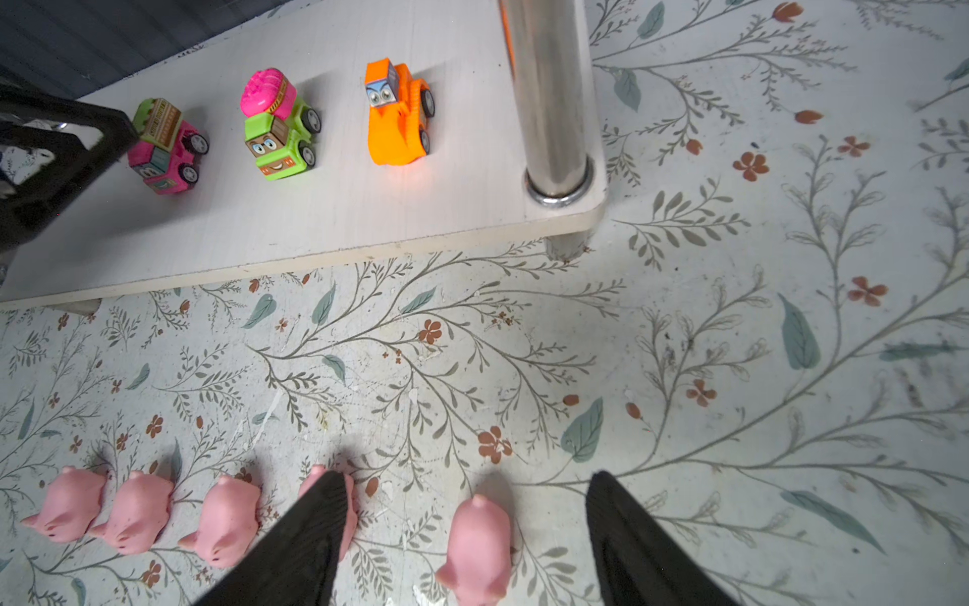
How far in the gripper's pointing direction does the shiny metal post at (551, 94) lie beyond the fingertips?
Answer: approximately 5.4 cm
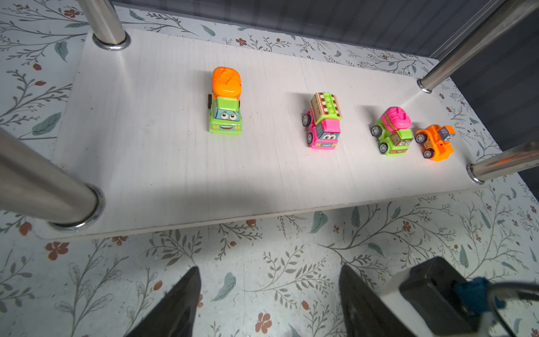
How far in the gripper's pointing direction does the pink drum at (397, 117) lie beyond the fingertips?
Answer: approximately 15.7 cm
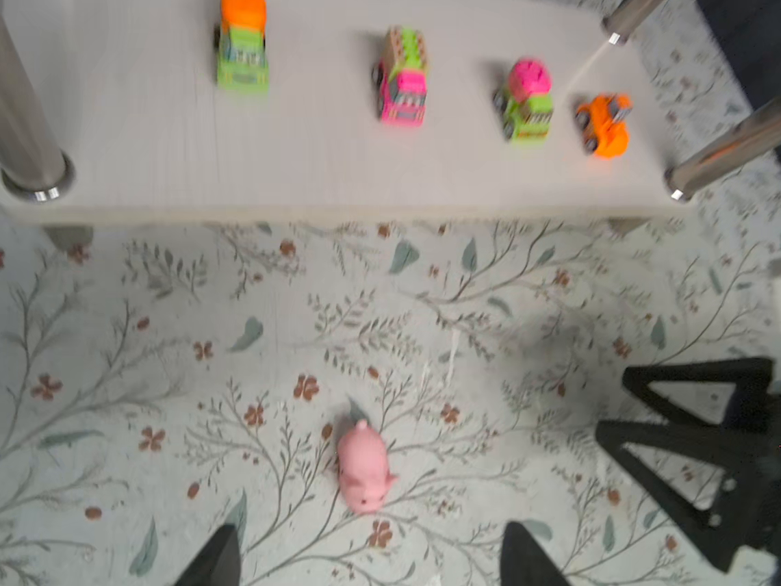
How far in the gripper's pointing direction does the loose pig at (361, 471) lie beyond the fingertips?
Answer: approximately 13.5 cm
